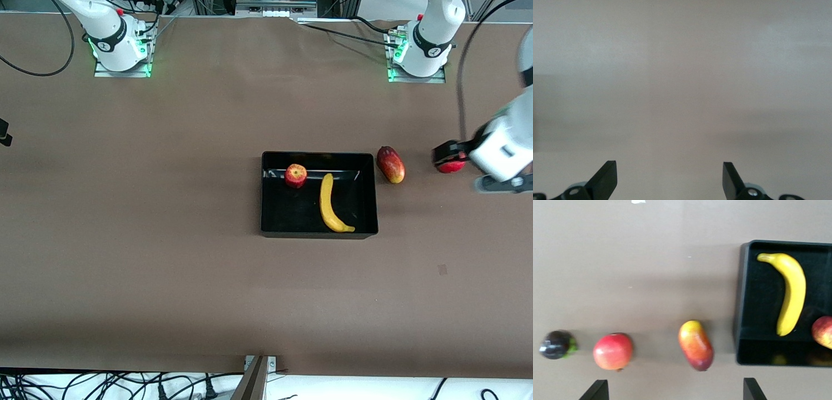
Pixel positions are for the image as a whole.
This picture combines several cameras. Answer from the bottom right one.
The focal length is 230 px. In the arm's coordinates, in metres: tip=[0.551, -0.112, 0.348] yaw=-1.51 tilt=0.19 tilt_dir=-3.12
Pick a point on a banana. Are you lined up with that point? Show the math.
Banana: pixel (791, 294)
Going straight down, the gripper lands at: (687, 280)
Error right in the picture ≈ 0.222 m
Error up in the picture ≈ -0.029 m
Picture right, in the arm's axes = (cos(yaw), sin(yaw)) = (cos(-1.51), sin(-1.51)) = (0.061, -0.998)
Picture up, in the arm's axes = (-sin(yaw), cos(yaw)) = (0.998, 0.061)
Move = error right × picture right + error up × picture up = 0.222 × (0.061, -0.998) + (-0.029) × (0.998, 0.061) = (-0.015, -0.223) m
Goal = tip + move = (0.551, -0.112) + (-0.015, -0.223) = (0.536, -0.335) m
Length of the move = √((-0.015)² + (-0.223)²) = 0.224 m
Lined up (within 0.02 m)? 0.224 ≥ 0.02, so no
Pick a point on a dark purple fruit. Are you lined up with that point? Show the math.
Dark purple fruit: pixel (557, 344)
Going straight down, the gripper lands at: (687, 280)
Error right in the picture ≈ -0.286 m
Error up in the picture ≈ -0.125 m
Picture right, in the arm's axes = (cos(yaw), sin(yaw)) = (cos(-1.51), sin(-1.51)) = (0.061, -0.998)
Picture up, in the arm's axes = (-sin(yaw), cos(yaw)) = (0.998, 0.061)
Move = error right × picture right + error up × picture up = -0.286 × (0.061, -0.998) + (-0.125) × (0.998, 0.061) = (-0.142, 0.278) m
Goal = tip + move = (0.551, -0.112) + (-0.142, 0.278) = (0.409, 0.166) m
Length of the move = √((-0.142)² + 0.278²) = 0.312 m
Lined up (within 0.02 m)? 0.312 ≥ 0.02, so no
